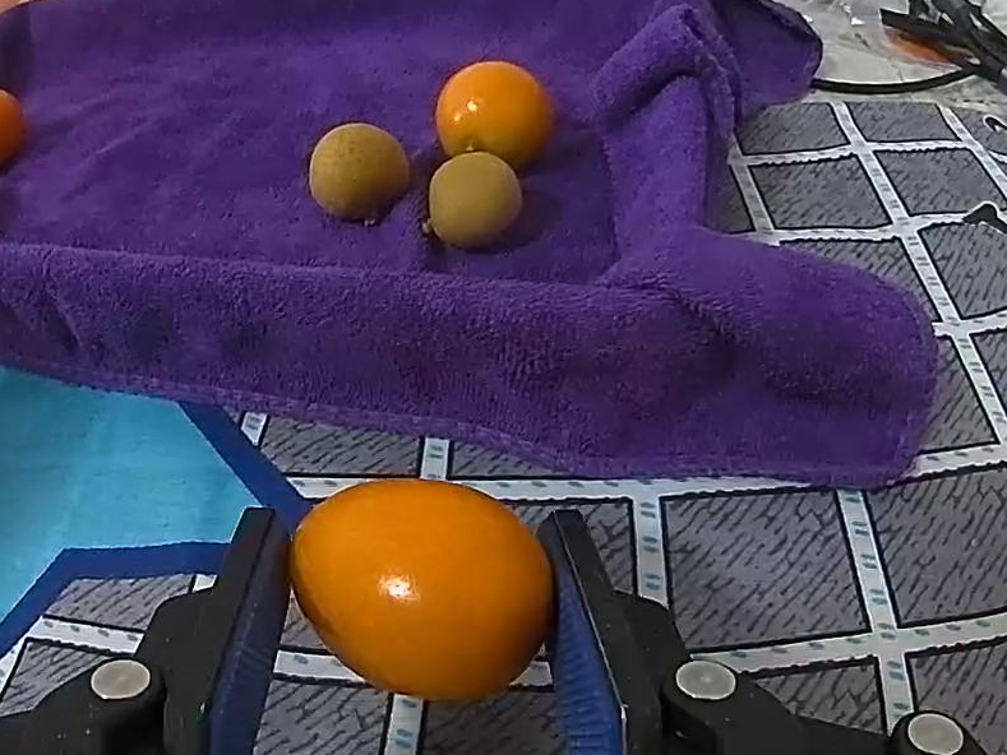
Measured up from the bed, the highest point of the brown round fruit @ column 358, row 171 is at 26 millimeters.
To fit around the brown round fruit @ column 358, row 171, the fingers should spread 27 millimeters.
